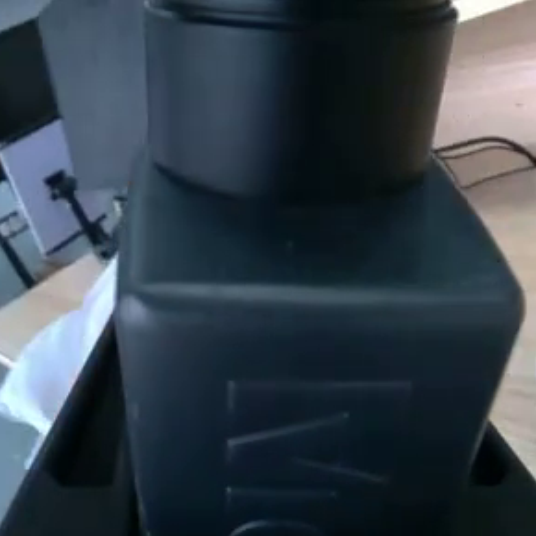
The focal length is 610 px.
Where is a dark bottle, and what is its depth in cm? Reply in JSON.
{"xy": [320, 302], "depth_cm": 5.2}
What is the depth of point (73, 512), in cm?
7.6
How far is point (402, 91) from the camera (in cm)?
5.8
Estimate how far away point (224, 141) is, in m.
0.06
